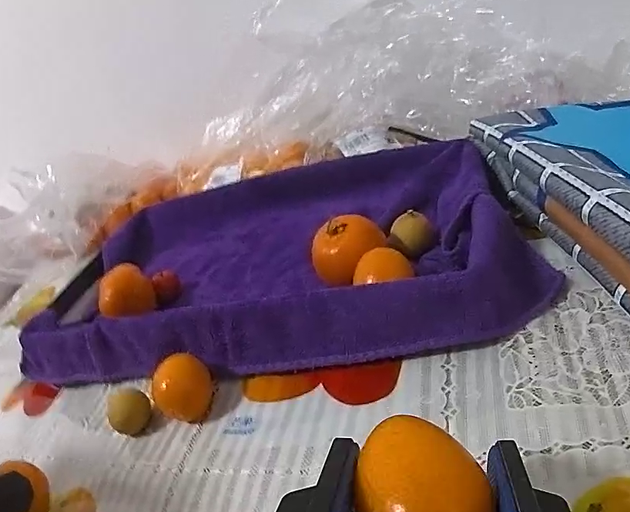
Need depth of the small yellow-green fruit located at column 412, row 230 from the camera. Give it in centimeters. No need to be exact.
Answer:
27
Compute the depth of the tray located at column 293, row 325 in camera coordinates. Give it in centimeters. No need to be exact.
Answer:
22
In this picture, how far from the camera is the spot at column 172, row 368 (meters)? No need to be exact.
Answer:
0.22
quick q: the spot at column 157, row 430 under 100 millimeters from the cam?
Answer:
no
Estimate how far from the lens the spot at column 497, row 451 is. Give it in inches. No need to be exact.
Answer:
4
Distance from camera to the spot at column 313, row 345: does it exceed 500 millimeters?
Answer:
no
